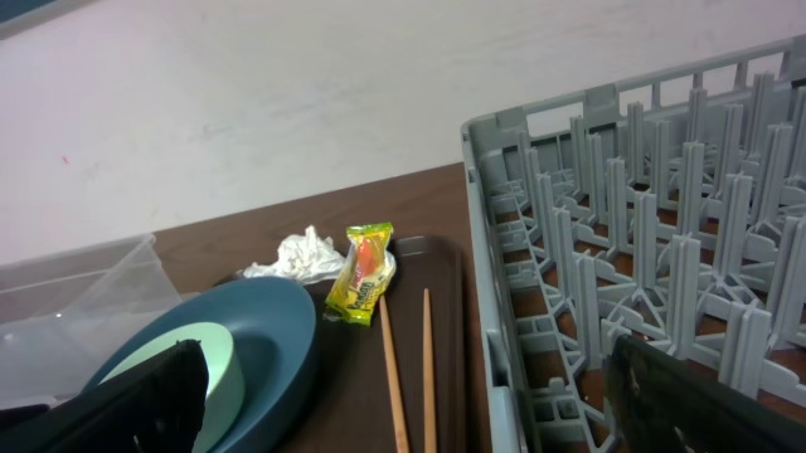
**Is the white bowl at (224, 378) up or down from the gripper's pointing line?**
Down

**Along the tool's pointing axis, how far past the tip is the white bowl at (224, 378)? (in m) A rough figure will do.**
0.14 m

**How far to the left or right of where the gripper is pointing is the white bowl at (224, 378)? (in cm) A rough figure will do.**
Left by 12 cm

